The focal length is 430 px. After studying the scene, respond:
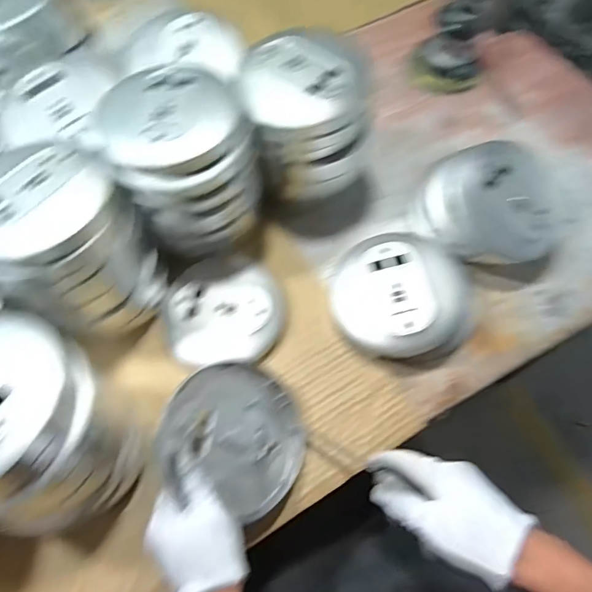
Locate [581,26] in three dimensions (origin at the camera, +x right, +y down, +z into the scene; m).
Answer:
(0.674, -0.636, 1.025)

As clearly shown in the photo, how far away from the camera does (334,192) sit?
1.813ft

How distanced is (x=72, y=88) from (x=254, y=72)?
0.624 ft

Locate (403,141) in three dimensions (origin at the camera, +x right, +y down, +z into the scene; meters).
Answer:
(0.154, -0.220, 0.619)

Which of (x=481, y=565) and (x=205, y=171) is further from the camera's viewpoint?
(x=205, y=171)

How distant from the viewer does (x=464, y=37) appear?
61.5 cm

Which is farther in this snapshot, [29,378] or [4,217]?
[4,217]

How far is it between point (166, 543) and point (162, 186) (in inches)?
11.84

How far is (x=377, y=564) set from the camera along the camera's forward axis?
0.429 meters

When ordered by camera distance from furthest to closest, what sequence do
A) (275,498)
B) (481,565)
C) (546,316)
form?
(546,316)
(275,498)
(481,565)

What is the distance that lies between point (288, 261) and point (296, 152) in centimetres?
12.7

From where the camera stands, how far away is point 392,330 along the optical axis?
0.433 metres

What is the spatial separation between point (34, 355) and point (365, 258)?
31.9 centimetres

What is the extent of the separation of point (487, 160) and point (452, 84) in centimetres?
24.4

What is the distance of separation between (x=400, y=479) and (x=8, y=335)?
0.329 m

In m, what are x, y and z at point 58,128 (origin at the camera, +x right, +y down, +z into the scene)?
(-0.237, -0.167, 0.433)

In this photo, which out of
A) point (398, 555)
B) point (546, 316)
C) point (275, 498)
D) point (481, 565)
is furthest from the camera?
point (546, 316)

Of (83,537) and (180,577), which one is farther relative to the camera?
(83,537)

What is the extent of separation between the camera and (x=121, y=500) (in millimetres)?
415

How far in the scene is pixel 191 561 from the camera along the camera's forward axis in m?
0.327

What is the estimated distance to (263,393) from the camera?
1.392ft

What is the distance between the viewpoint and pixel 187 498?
1.142ft

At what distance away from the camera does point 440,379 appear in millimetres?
445
